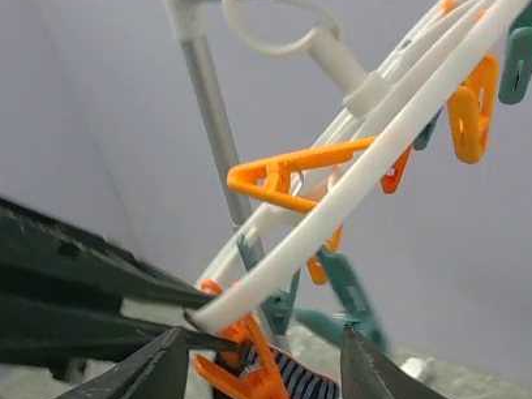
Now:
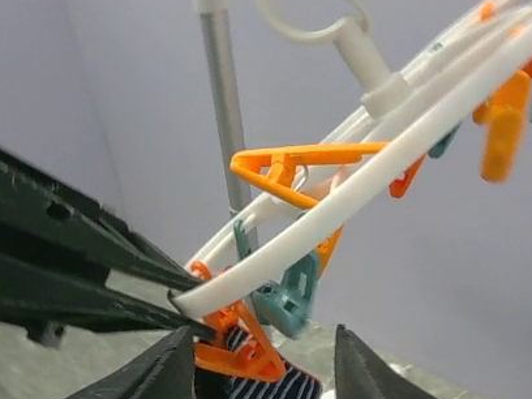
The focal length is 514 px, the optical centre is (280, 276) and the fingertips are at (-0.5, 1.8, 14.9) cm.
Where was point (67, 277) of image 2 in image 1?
[85, 311]
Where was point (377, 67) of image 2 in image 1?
[353, 69]
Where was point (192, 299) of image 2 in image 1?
[207, 315]
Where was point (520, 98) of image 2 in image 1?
[491, 79]
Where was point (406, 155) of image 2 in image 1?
[392, 148]
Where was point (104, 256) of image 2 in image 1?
[118, 286]
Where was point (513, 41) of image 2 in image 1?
[476, 26]
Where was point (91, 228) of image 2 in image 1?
[102, 261]
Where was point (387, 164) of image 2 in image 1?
[377, 159]
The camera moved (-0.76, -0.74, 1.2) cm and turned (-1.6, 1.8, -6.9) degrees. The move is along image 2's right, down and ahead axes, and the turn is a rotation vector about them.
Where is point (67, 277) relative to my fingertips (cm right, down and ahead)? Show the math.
Same point in image 1: (85, 311)
Lens distortion: small
Corrected for the turn = (85, 311) rotated by (1.6, -1.8, 6.9) degrees = (65, 272)
Disparity in y = 272 - 277 = -5 px, too small to triangulate
Depth by eye ≈ 21.2 cm
Right of the camera = (x - centre x) × depth / focal length = (67 - 280) × 21.2 / 514 = -8.8 cm
Down from the camera = (y - centre y) × depth / focal length = (277 - 276) × 21.2 / 514 = 0.0 cm
From the fingertips = (right, down, depth) - fingertips = (-8.8, 0.0, 21.2) - (-0.5, 1.8, 14.9) = (-8.3, -1.8, 6.3) cm
Between the fingers? no
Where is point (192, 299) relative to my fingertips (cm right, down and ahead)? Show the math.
Same point in image 1: (207, 315)
Lens distortion: small
Corrected for the turn = (207, 315) rotated by (1.6, -1.8, 6.9) degrees = (187, 291)
Disparity in y = 291 - 299 = -8 px, too small to triangulate
Depth by eye ≈ 21.3 cm
Right of the camera = (x - centre x) × depth / focal length = (192 - 280) × 21.3 / 514 = -3.6 cm
Down from the camera = (y - centre y) × depth / focal length = (299 - 276) × 21.3 / 514 = 1.0 cm
From the fingertips = (right, down, depth) - fingertips = (-3.6, 1.0, 21.3) - (-0.5, 1.8, 14.9) = (-3.1, -0.8, 6.4) cm
Between the fingers? no
